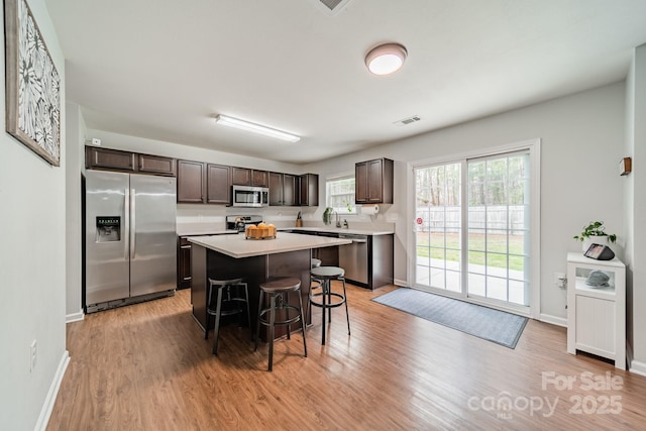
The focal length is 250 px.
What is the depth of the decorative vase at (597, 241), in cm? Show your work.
Edge pixels: (581, 246), (608, 237)
Physical size: about 27.3 cm
Size in pixels = sqrt((608 - 581)^2 + (246 - 237)^2) = 28 px
Distance from the camera = focal length * physical size / size in pixels = 250 * 27.3 / 28 = 243.8 cm
